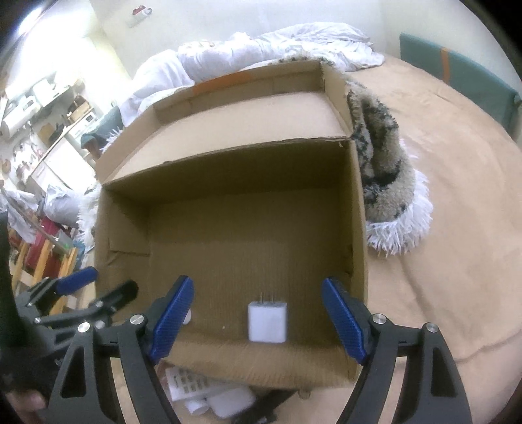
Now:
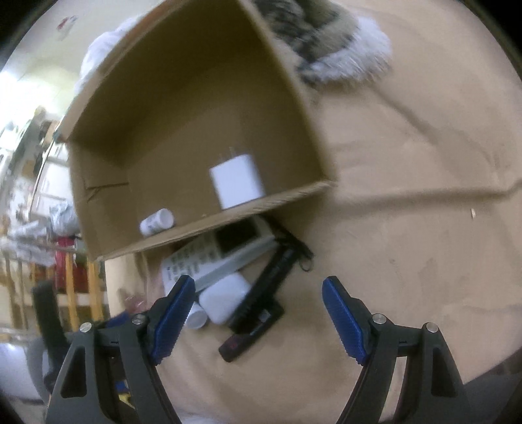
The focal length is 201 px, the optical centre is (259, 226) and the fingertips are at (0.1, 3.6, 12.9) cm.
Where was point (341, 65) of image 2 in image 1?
[386, 236]
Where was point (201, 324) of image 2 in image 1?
[201, 412]
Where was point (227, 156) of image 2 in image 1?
[264, 293]
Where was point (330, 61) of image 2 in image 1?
[379, 230]
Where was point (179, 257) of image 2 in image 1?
[188, 371]
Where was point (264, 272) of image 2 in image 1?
[270, 395]
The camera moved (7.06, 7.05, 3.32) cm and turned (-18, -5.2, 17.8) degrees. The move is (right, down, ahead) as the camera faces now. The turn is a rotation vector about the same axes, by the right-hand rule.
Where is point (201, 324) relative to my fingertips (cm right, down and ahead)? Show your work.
Match in image 1: (201, 412)
Lens distortion: too large to triangulate
Depth ≈ 18.5 cm
Right of the camera ≈ -6.0 cm
Down from the camera ≈ 10.2 cm
Offset = (right, down, depth) − fingertips = (-6.0, 10.2, 18.5) − (0.1, 3.6, 12.9) = (-6.1, 6.6, 5.6) cm
If I closed now, would that point be between the fingertips? no
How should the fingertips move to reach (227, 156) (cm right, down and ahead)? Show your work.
Match in image 1: (264, 293)
Lens distortion: too large to triangulate
Depth ≈ 19.9 cm
Right of the camera ≈ -3.4 cm
Down from the camera ≈ -7.3 cm
Offset = (right, down, depth) − fingertips = (-3.4, -7.3, 19.9) − (0.1, 3.6, 12.9) = (-3.5, -10.9, 7.0) cm
If I closed now, would that point be between the fingertips? no
